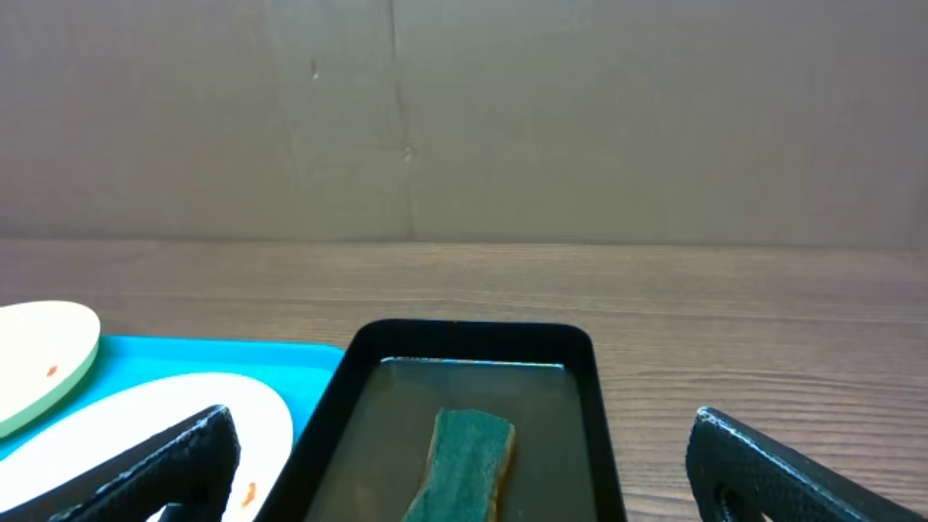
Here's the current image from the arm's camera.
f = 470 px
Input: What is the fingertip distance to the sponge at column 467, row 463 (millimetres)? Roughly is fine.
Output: It's 206 mm.
